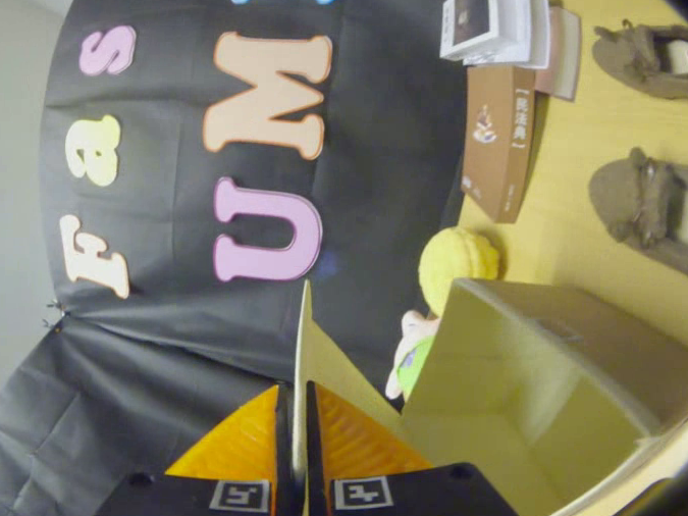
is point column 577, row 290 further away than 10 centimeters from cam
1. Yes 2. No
1
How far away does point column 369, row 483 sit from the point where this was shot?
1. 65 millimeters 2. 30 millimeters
1
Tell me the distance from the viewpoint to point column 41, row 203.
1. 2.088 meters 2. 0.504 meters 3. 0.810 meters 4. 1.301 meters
3
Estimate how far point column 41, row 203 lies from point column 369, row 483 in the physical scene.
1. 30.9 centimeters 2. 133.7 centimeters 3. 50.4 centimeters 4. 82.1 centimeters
2
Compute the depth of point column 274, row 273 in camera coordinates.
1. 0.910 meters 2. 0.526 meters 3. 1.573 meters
1
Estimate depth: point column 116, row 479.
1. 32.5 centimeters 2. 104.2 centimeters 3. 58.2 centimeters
3
